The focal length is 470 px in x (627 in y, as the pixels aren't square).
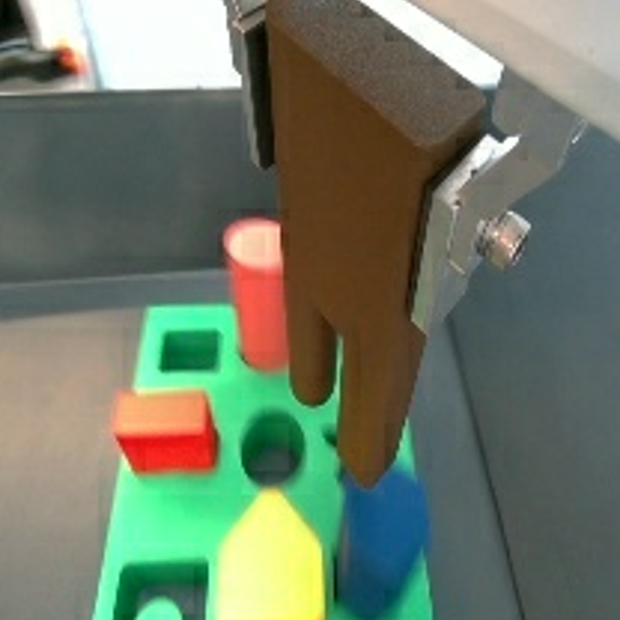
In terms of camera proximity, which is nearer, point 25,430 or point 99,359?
point 25,430

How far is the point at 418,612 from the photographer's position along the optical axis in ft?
1.044

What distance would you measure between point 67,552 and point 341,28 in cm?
39.1

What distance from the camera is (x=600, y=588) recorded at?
0.323 metres

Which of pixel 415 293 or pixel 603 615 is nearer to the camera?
pixel 415 293

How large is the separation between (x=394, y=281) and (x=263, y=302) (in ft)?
0.762

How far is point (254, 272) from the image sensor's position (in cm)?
33.3

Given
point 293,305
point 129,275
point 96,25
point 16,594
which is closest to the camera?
point 293,305

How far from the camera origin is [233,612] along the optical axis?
0.271 meters

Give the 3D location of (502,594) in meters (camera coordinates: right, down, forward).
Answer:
(0.157, 0.174, 0.372)

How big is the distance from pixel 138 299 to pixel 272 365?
0.619 feet

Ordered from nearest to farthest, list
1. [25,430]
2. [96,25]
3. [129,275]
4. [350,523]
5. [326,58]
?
[326,58] → [350,523] → [25,430] → [96,25] → [129,275]

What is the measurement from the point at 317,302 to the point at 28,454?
1.220ft

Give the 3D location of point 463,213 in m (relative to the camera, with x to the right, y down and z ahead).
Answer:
(0.034, -0.016, 0.101)

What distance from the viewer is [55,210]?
1.539ft

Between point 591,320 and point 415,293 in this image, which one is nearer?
point 415,293

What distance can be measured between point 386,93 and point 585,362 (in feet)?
1.136

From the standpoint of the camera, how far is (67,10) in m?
0.431

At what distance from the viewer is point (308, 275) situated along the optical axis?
0.539 ft

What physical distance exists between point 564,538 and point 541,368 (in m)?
0.107

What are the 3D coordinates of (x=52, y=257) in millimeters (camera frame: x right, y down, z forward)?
(-272, -42, 498)

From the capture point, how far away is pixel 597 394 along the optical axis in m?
0.360

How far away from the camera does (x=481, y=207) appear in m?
0.100
